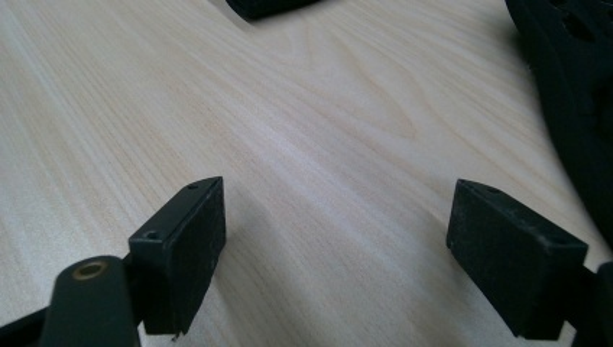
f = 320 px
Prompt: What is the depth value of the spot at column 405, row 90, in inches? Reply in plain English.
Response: From the viewpoint of this photo, the spot at column 405, row 90 is 5.5 in away.

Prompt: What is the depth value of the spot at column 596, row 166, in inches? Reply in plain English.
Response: From the viewpoint of this photo, the spot at column 596, row 166 is 4.4 in away.

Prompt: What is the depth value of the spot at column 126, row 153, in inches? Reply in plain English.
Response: From the viewpoint of this photo, the spot at column 126, row 153 is 4.8 in away.

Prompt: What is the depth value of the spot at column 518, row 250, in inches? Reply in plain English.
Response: From the viewpoint of this photo, the spot at column 518, row 250 is 2.6 in away.

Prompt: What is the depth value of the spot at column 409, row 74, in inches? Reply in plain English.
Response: From the viewpoint of this photo, the spot at column 409, row 74 is 5.7 in away.

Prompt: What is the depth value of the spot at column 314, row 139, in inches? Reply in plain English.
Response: From the viewpoint of this photo, the spot at column 314, row 139 is 4.9 in away.

